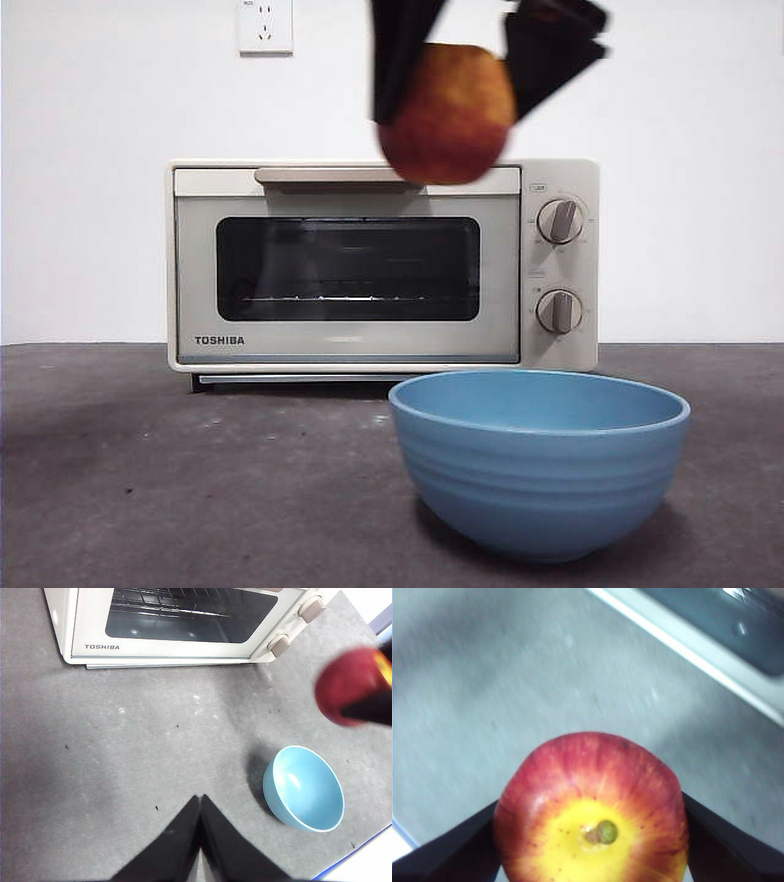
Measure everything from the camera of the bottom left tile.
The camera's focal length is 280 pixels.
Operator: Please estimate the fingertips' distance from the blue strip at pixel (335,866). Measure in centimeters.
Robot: Around 37.8 cm, I'd say.
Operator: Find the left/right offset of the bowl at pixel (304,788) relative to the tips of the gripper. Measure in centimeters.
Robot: Approximately 15.9 cm right.
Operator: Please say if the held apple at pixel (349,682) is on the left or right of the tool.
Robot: right
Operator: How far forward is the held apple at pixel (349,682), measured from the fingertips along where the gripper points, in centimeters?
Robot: Roughly 12.3 cm.
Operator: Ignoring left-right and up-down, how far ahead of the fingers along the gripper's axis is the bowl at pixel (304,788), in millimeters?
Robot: 270 mm from the fingertips.
